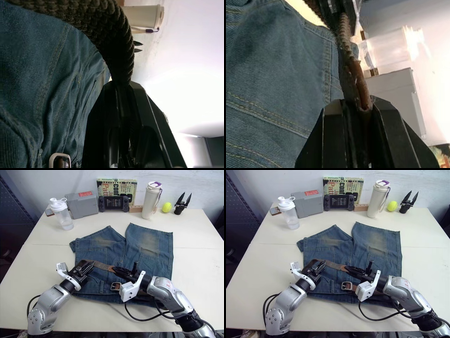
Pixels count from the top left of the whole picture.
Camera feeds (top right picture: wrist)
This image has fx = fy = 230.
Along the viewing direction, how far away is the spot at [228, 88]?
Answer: Approx. 6.7 inches.
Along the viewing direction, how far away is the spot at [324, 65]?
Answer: Approx. 12.9 inches.
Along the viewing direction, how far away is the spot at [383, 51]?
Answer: Approx. 22.0 inches.
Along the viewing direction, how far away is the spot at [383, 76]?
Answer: Approx. 24.9 inches.
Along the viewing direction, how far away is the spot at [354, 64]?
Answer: Approx. 3.4 inches.
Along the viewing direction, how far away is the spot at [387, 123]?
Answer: Approx. 2.7 inches.
